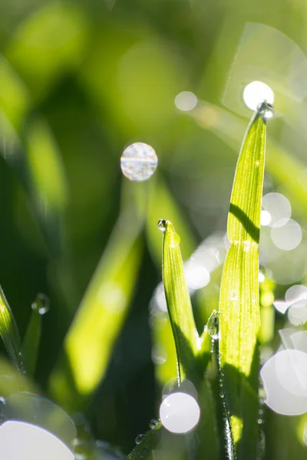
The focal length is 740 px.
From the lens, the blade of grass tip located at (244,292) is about 8 cm away.
